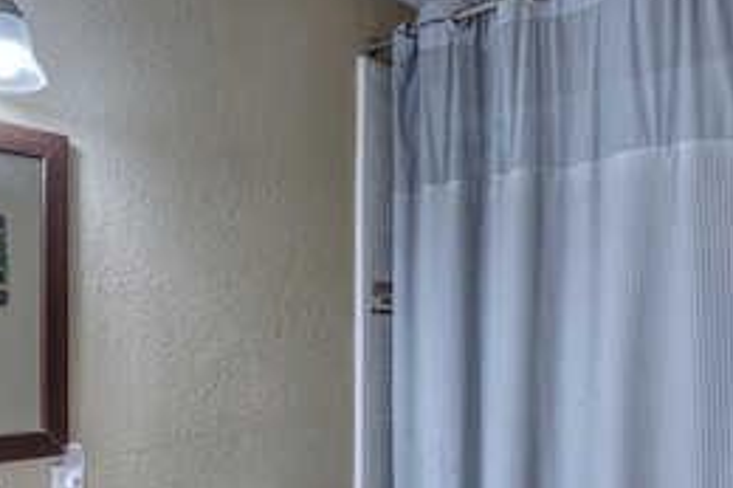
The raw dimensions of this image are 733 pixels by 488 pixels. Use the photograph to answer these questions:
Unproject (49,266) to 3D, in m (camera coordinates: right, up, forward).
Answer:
(-0.67, -0.05, 1.52)

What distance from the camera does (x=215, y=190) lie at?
1915 mm

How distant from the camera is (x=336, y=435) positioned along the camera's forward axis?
87.0 inches

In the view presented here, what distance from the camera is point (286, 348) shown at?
206cm

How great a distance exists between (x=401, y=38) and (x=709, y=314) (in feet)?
3.81

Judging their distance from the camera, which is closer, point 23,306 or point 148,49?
point 23,306

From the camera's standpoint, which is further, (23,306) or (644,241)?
(644,241)

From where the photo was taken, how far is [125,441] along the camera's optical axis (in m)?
1.62

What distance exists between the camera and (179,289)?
179 cm

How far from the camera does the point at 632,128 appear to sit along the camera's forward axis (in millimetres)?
1982

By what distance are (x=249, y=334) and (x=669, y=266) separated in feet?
3.29

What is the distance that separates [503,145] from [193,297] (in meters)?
0.92

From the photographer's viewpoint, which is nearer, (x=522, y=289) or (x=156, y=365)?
(x=156, y=365)

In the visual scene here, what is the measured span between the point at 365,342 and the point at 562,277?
0.61 m

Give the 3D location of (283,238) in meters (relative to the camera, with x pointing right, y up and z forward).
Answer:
(-0.24, 0.01, 2.10)

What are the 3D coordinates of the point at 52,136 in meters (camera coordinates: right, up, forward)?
(-0.66, 0.22, 1.55)

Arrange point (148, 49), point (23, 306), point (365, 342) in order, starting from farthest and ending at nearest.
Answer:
point (365, 342) > point (148, 49) > point (23, 306)

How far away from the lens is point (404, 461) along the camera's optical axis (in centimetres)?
222

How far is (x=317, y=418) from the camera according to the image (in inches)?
84.4

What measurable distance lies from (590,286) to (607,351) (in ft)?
0.55

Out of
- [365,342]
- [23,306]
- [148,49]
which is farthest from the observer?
[365,342]

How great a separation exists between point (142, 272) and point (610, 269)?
1108 mm

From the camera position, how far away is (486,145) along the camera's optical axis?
2.23 meters
